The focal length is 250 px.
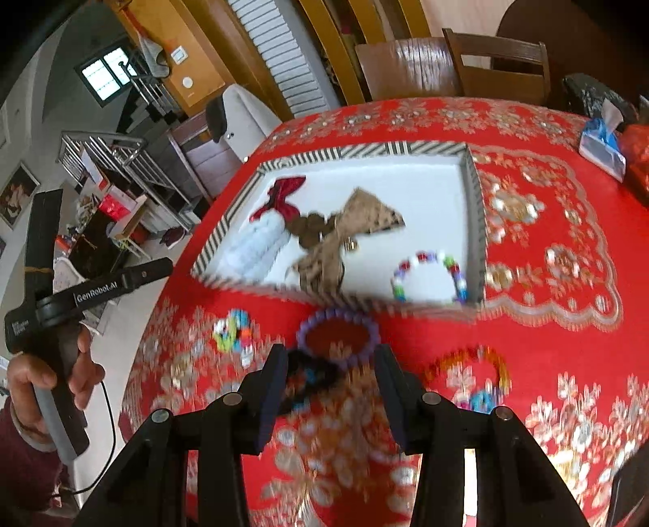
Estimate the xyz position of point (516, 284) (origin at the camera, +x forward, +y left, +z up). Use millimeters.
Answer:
(178, -170, 3)

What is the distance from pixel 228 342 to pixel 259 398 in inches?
7.86

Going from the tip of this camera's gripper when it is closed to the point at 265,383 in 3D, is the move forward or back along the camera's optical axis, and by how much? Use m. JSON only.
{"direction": "back", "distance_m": 0.041}

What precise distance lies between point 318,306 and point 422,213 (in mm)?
150

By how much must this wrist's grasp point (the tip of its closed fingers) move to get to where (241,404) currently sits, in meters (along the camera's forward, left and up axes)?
(-0.056, 0.030, -0.002)

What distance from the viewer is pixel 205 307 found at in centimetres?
30.3

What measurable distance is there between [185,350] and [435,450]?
1.023 ft

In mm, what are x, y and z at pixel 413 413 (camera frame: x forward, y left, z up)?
(72, -29, -42)

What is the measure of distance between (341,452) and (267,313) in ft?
0.515

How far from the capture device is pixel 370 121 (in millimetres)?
417

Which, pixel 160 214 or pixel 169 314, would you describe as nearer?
pixel 169 314

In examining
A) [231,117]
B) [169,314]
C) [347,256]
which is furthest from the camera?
[231,117]

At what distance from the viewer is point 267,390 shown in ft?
0.279

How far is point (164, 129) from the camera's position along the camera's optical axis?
2282 mm

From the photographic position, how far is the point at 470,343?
0.567 ft

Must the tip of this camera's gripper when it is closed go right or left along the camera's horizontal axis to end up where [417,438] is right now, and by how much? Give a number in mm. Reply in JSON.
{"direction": "right", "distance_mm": 27}

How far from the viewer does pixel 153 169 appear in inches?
62.60

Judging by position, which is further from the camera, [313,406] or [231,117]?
[231,117]

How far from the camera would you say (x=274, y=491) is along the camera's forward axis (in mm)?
161

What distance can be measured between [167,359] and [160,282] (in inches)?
77.73

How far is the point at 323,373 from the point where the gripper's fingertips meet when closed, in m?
0.074

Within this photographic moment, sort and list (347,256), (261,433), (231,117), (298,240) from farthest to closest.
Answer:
(231,117) > (298,240) > (347,256) > (261,433)

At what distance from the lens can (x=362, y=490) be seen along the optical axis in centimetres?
14.3

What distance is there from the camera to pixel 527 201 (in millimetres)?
210

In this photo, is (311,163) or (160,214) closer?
(311,163)

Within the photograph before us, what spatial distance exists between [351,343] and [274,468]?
0.133m

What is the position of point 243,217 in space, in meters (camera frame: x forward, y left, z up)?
(0.361, 0.128, 0.108)
